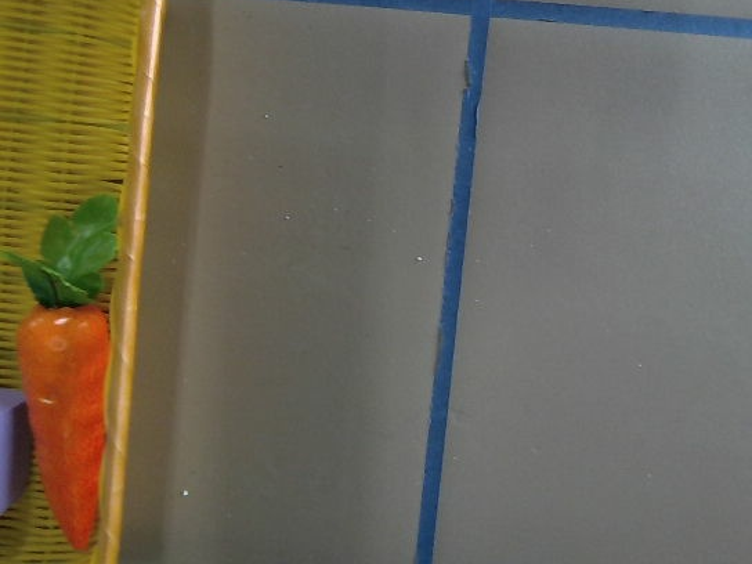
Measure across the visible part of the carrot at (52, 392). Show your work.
Physical size ≈ 15.5 cm
Opposite edges: (48, 502), (59, 216)
Apparent size = √((59 − 48)² + (502 − 216)²) = 286 px
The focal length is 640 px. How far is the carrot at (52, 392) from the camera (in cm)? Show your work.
Depth = focal length × physical size / apparent size = 640 × 15.5 / 286 = 34.7 cm
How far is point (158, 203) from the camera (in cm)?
36.0
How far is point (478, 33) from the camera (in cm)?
34.9
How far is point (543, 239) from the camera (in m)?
0.355
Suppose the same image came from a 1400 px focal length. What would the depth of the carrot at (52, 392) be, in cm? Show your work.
Depth = focal length × physical size / apparent size = 1400 × 15.5 / 286 = 75.9 cm
